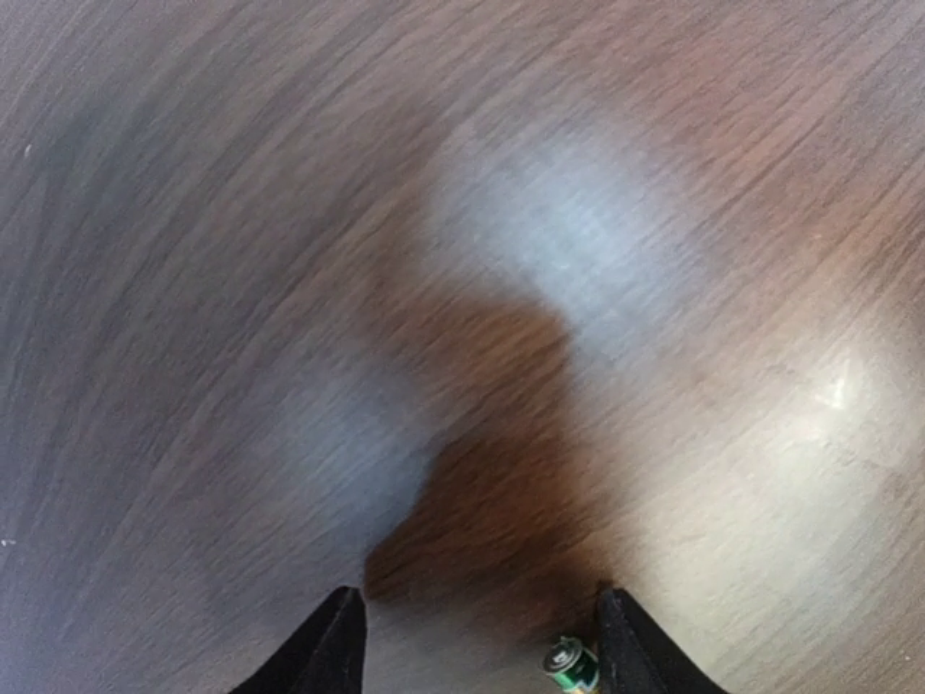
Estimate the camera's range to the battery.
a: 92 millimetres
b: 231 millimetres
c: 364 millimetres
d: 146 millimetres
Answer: a
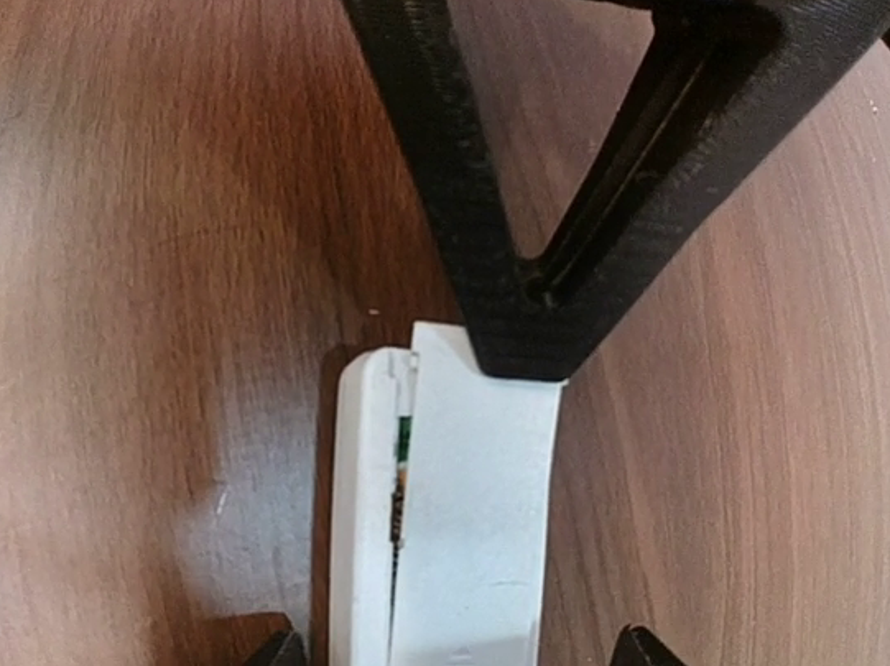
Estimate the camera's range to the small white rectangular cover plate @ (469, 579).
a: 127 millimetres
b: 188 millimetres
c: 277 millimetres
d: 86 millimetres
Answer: d
